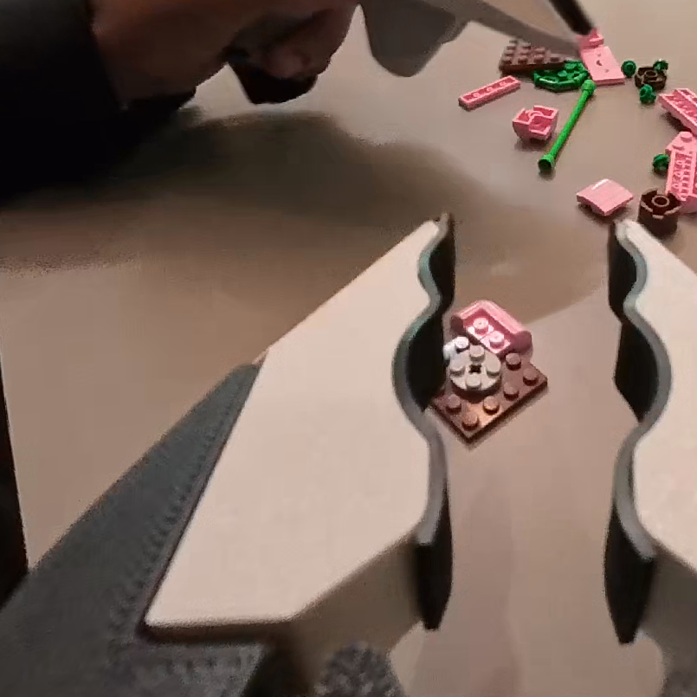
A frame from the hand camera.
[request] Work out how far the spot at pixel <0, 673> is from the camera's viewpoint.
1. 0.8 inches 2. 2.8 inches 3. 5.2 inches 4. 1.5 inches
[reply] 2. 2.8 inches
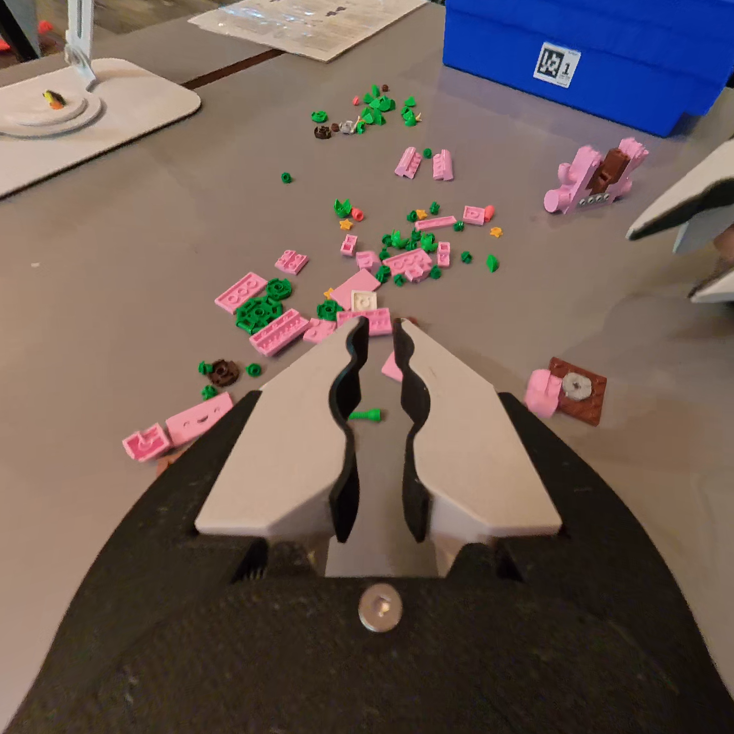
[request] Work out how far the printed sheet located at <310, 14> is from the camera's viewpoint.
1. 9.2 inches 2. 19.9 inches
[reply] 2. 19.9 inches
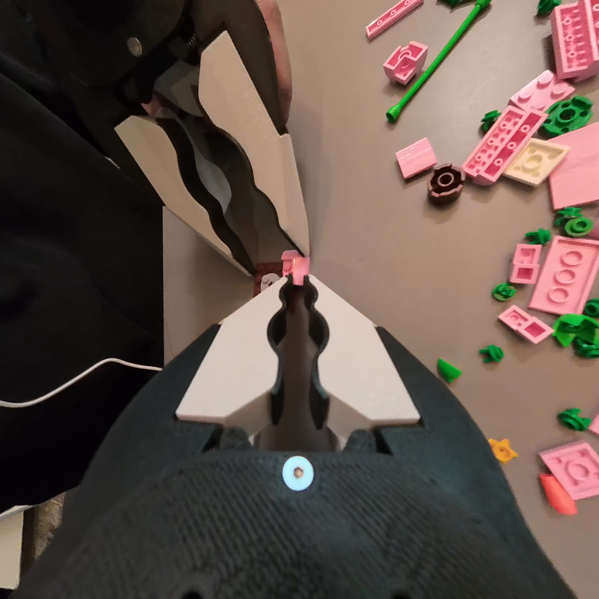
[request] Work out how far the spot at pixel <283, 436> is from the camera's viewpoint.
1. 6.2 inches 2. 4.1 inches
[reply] 1. 6.2 inches
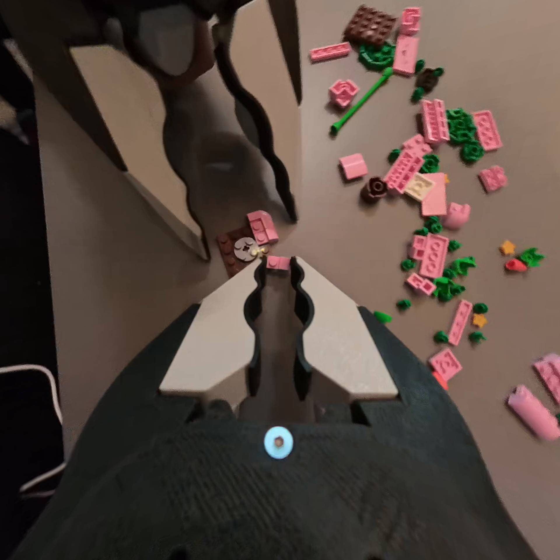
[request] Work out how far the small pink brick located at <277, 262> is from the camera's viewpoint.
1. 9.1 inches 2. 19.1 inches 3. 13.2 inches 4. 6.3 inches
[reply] 4. 6.3 inches
